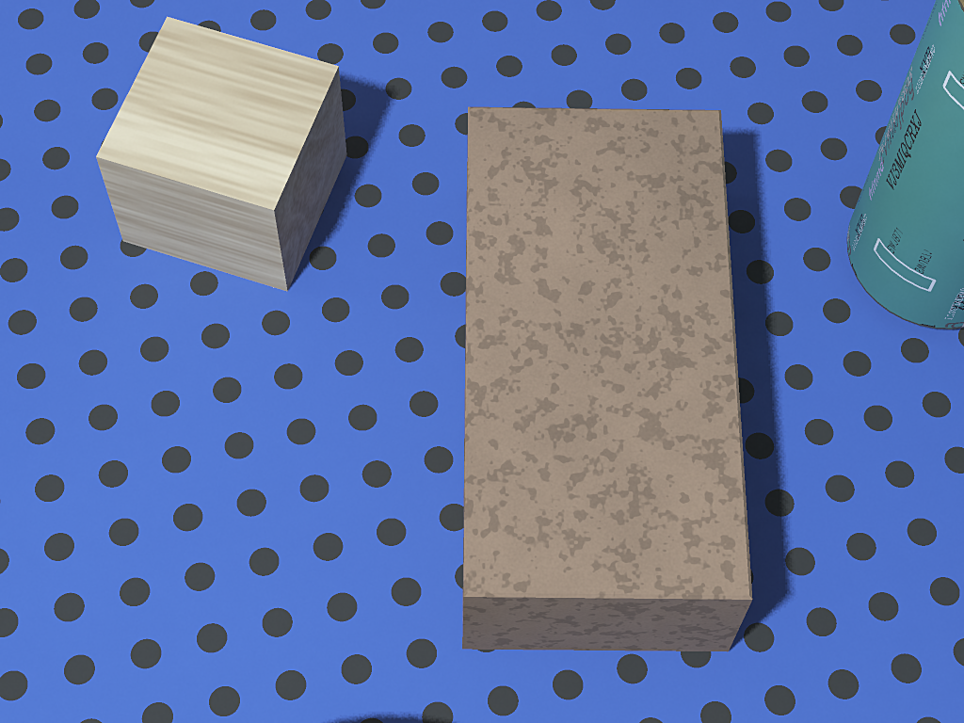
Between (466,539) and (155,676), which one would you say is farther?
(155,676)

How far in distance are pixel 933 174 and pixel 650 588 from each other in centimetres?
12.9

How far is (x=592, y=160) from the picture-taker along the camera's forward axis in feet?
1.637

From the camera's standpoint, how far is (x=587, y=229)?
48.9 cm

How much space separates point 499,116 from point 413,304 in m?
0.062

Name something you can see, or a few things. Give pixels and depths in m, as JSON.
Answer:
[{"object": "block", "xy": [225, 152], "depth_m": 0.496}]

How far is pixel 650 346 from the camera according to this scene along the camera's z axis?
474 mm

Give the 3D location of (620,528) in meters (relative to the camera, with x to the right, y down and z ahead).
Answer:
(0.035, 0.042, 0.452)

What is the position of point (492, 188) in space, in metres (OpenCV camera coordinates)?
(0.003, -0.047, 0.494)

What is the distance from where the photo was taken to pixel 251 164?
49.5cm

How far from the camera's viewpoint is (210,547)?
19.48 inches

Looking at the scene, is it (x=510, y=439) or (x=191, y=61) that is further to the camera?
(x=191, y=61)

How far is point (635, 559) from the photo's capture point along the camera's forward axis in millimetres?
448

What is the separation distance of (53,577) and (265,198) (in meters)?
0.117

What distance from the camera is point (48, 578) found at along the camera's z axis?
0.490m

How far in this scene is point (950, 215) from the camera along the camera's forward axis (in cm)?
47.2

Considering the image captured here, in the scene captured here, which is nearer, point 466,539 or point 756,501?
point 466,539

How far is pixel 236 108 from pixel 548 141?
0.087m
